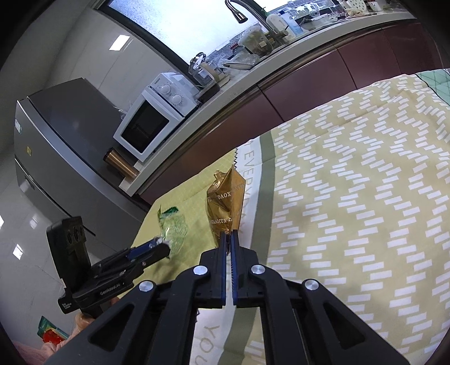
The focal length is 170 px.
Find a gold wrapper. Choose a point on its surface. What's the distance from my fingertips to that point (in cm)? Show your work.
Where the fingertips would meet: pixel (227, 241), depth ≈ 12.9 cm
Gold wrapper: pixel (225, 194), depth ≈ 13.0 cm
Ahead = object depth − fingertip depth = 13.0 − 12.9 = 0.1 cm
Right of the fingertips ≈ -0.1 cm
Down from the fingertips ≈ -3.7 cm
Total distance = √(ahead² + right² + down²) = √(0.1² + (-0.1)² + (-3.7)²) = 3.7 cm
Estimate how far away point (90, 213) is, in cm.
75.4
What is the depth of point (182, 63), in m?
0.900
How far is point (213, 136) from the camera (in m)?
0.586
